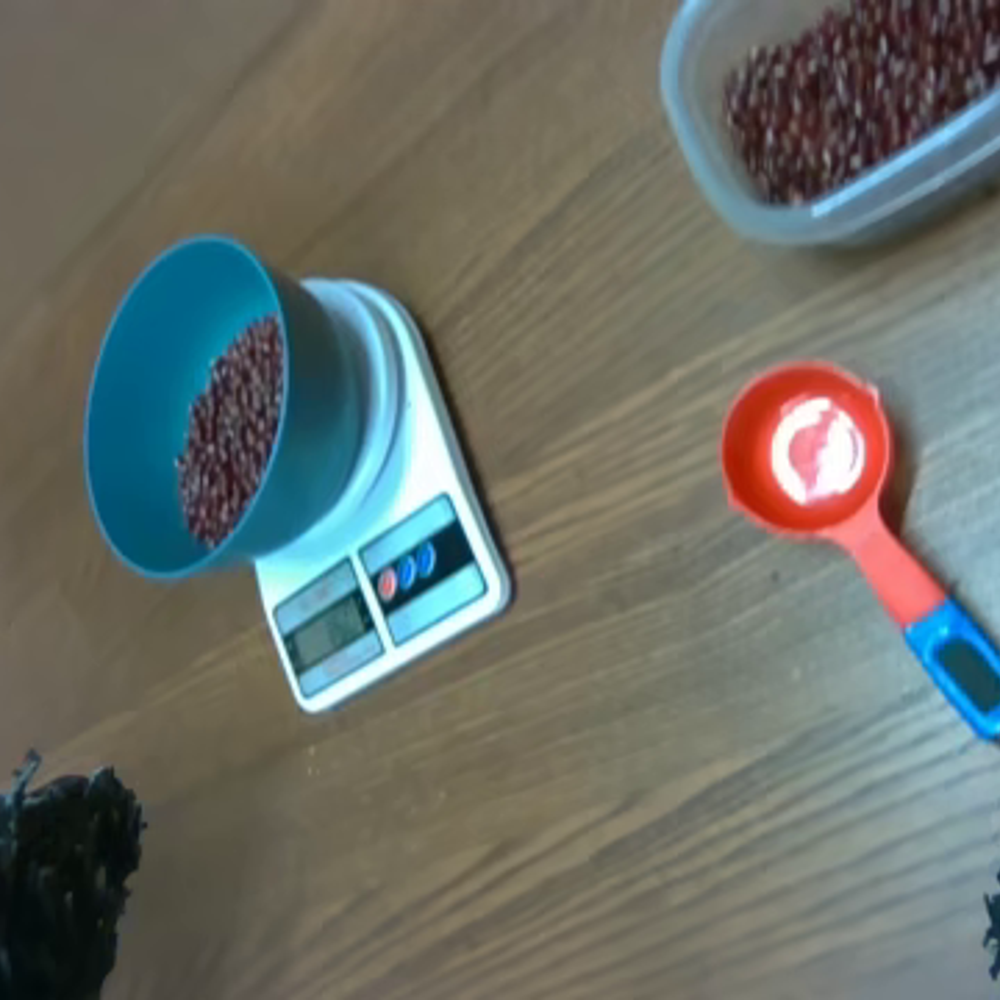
The gap from the gripper tips to the scoop at column 806, row 431 is around 0.273 m.
